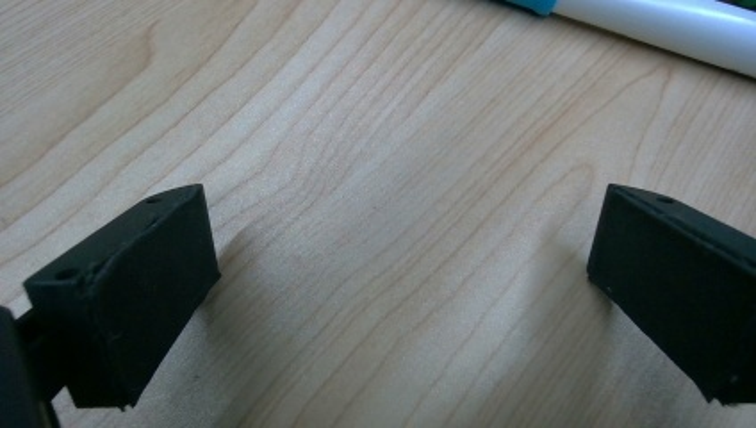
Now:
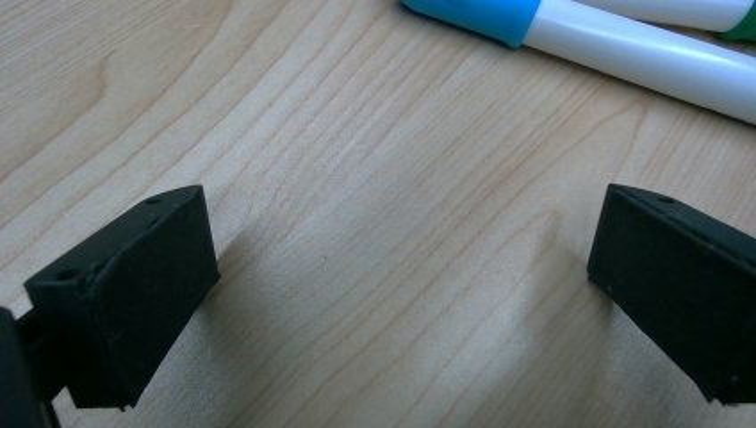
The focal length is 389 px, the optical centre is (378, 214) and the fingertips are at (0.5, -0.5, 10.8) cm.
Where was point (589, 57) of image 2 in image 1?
[616, 23]
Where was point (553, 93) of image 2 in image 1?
[582, 58]
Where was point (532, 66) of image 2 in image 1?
[560, 33]
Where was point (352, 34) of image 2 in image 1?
[387, 4]
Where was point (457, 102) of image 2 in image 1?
[490, 67]
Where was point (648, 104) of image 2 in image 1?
[673, 66]
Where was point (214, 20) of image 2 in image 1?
out of view
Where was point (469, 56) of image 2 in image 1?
[500, 24]
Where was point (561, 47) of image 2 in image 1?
[589, 13]
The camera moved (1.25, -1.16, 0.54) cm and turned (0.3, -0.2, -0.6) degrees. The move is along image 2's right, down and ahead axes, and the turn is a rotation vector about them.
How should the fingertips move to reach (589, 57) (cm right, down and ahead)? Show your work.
Match in image 1: (616, 23)
Lens distortion: small
With the camera's turn undone = (616, 23) rotated by (-0.3, 0.2, 0.6) degrees = (619, 28)
Parallax in x = 619 - 589 = 30 px
Pixels from centre = 619 - 378 = 241 px
Depth = (focal length * move right - pixels from centre * move ahead) / parallax = (389 * 1.25 - 241 * 0.54) / 30 = (486.25 - 130.14) / 30 = 356.11 / 30 = 11.9 cm
Right of the camera = (x - centre x) * depth / focal length = (589 - 378) * 11.9 / 389 = 6.5 cm
Down from the camera = (y - centre y) * depth / focal length = (57 - 214) * 11.9 / 389 = -4.8 cm
Offset = (right, down, depth) - fingertips = (6.5, -4.8, 11.9) - (0.5, -0.5, 10.8) = (6.0, -4.3, 1.1) cm
Between the fingers? no
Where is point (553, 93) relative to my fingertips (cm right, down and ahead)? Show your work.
Match in image 1: (582, 58)
Lens distortion: small
With the camera's turn undone = (582, 58) rotated by (-0.3, 0.2, 0.6) degrees = (585, 62)
Parallax in x = 585 - 553 = 32 px
Pixels from centre = 585 - 378 = 207 px
Depth = (focal length * move right - pixels from centre * move ahead) / parallax = (389 * 1.25 - 207 * 0.54) / 32 = (486.25 - 111.78) / 32 = 374.47 / 32 = 11.7 cm
Right of the camera = (x - centre x) * depth / focal length = (553 - 378) * 11.7 / 389 = 5.3 cm
Down from the camera = (y - centre y) * depth / focal length = (93 - 214) * 11.7 / 389 = -3.6 cm
Offset = (right, down, depth) - fingertips = (5.3, -3.6, 11.7) - (0.5, -0.5, 10.8) = (4.8, -3.1, 0.9) cm
Between the fingers? no
